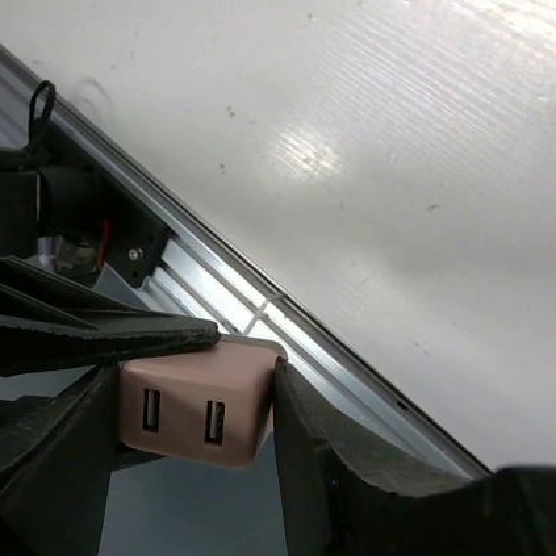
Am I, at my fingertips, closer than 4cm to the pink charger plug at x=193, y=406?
Yes
